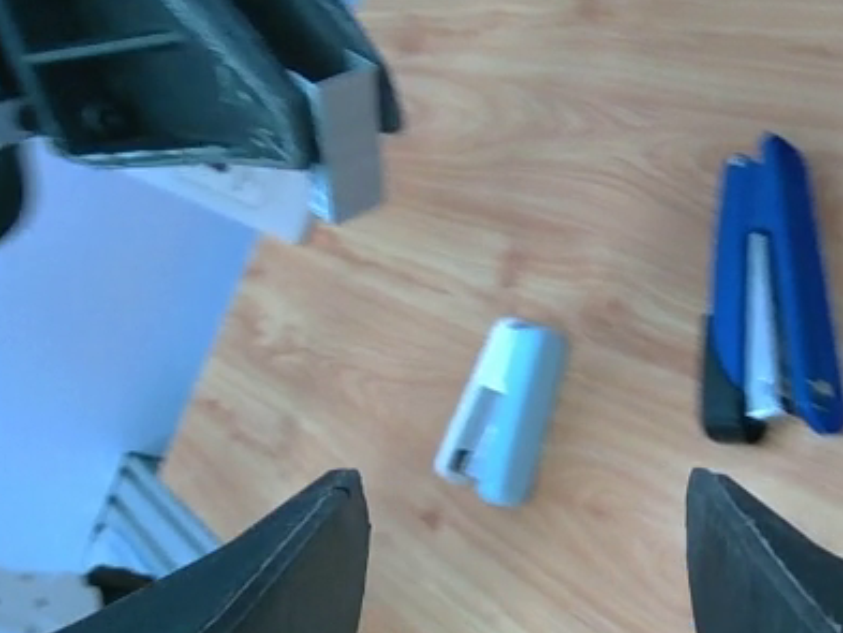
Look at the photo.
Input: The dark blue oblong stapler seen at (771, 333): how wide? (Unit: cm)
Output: 5
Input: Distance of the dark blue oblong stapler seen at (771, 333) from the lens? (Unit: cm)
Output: 43
